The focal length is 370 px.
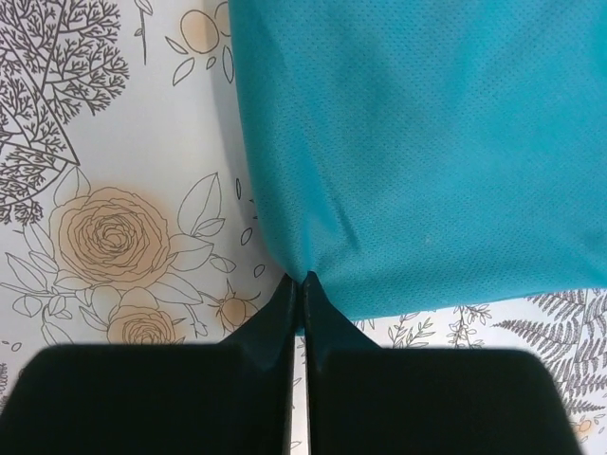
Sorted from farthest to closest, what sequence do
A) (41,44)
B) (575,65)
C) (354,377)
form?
(575,65)
(41,44)
(354,377)

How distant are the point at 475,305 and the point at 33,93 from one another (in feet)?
0.634

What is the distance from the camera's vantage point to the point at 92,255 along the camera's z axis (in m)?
0.136

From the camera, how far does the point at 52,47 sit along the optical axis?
11.2 cm

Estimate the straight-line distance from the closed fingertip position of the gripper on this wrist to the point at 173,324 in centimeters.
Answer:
5.5

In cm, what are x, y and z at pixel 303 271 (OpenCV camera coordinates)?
(0.0, 1.5, 14.1)

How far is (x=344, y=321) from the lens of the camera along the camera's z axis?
0.093 metres

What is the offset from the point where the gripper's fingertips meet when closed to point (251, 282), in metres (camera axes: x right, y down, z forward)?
(-0.020, 0.001, 0.001)

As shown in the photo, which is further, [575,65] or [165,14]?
[575,65]

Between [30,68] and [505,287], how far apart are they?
7.64 inches

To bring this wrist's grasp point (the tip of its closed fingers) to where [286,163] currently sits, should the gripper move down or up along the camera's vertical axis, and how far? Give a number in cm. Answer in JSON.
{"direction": "up", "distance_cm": 4.3}

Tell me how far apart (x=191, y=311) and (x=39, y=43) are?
4.06 inches

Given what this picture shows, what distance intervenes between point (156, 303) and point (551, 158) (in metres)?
0.169

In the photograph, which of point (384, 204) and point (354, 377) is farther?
point (384, 204)

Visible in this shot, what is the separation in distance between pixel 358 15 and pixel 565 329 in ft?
0.607

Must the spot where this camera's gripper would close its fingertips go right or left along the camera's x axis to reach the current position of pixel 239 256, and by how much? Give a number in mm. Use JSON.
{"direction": "left", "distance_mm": 24}

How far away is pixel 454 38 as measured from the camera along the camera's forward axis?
0.414 ft

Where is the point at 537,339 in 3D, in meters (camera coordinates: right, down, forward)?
(0.121, 0.056, 0.191)

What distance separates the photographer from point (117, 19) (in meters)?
0.113

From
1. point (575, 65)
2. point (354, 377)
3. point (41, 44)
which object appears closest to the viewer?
point (354, 377)

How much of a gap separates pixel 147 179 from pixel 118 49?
0.042 meters

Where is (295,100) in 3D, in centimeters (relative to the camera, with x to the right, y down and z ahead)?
(-0.3, -4.4, 12.5)

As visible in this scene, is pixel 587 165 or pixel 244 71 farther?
pixel 587 165

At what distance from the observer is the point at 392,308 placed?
159 millimetres

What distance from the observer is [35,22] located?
0.109 meters

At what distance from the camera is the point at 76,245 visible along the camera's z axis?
133mm

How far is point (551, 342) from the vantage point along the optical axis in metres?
0.194
